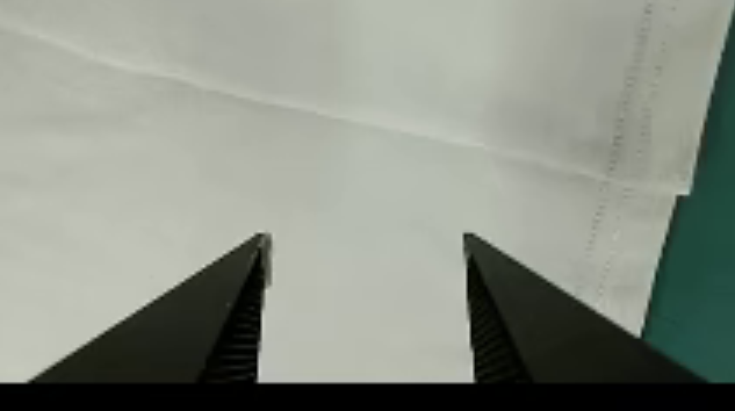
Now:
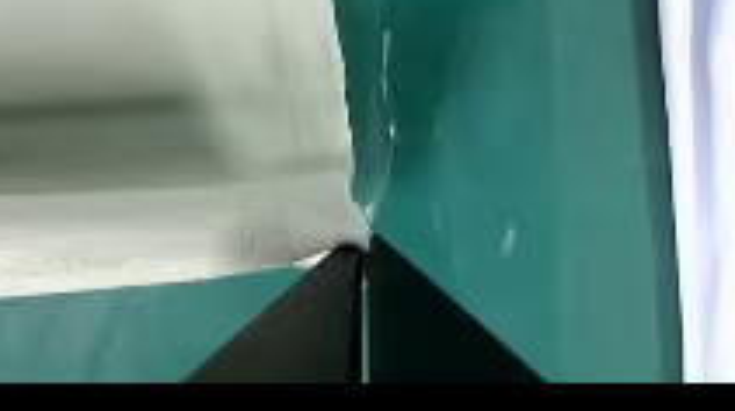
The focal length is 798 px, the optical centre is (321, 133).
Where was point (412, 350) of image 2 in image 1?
on the gripper
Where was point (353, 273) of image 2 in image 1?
on the gripper
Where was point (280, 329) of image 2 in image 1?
on the gripper
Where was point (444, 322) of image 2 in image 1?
on the gripper
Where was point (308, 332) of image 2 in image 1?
on the gripper
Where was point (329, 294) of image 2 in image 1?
on the gripper
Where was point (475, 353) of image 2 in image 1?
on the gripper
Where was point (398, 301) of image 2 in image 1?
on the gripper
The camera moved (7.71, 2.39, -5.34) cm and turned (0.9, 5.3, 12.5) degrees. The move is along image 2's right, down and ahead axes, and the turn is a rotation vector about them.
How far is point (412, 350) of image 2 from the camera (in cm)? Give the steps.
In image 1: it moves with the camera, so can't triangulate
Estimated depth: about 11.4 cm
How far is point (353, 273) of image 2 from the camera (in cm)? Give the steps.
In image 1: it moves with the camera, so can't triangulate
Estimated depth: about 14.7 cm
